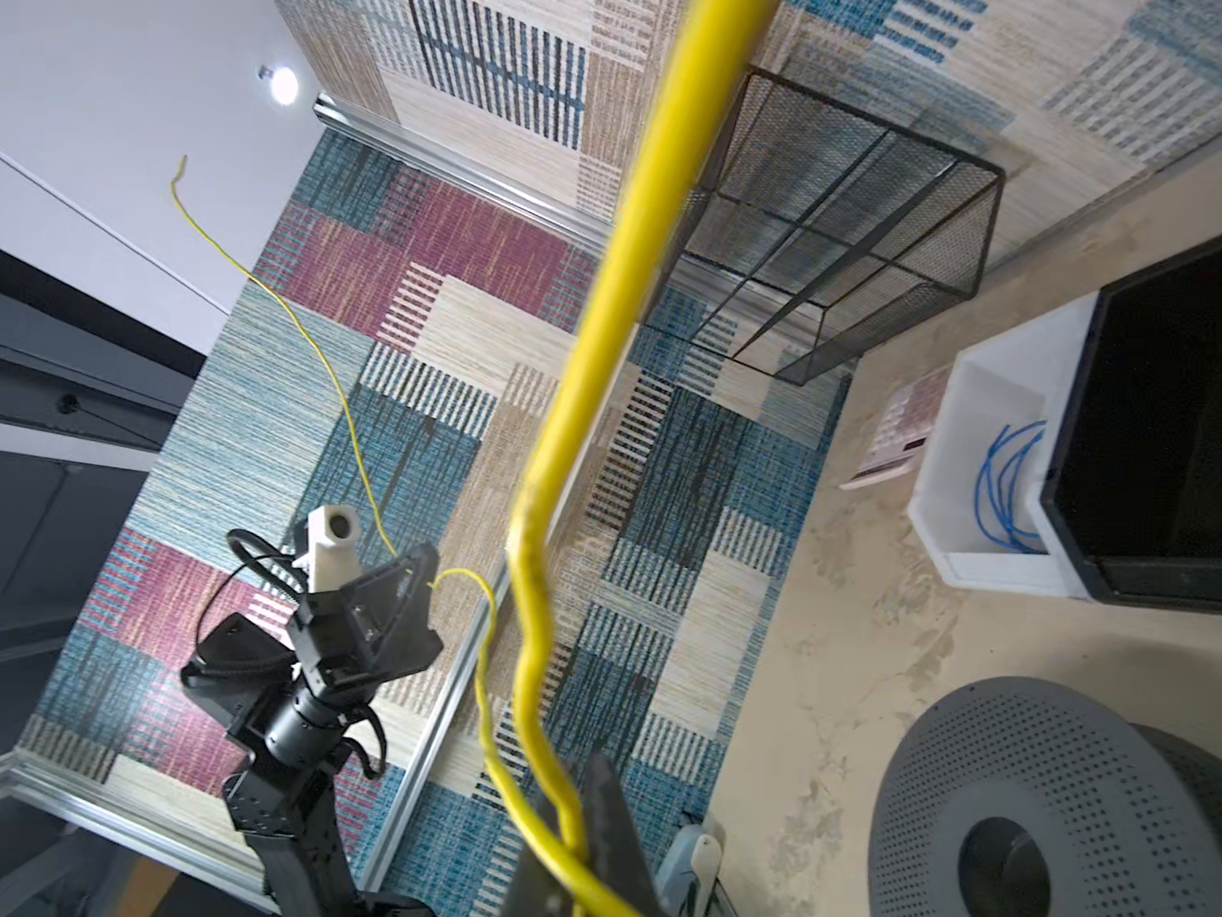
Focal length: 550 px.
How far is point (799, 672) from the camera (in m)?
0.67
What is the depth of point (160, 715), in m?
0.79
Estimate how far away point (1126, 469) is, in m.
0.33
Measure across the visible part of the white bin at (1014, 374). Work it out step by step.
Actual size ≈ 18.6 cm
Opposite edges: (998, 590), (1004, 333)
Apparent size = √((1004 − 998)² + (590 − 333)²) = 257 px
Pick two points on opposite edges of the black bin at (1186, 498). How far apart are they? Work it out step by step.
Actual size ≈ 18.4 cm
Opposite edges: (1201, 246), (1201, 610)
Apparent size = 610 − 246 = 364 px
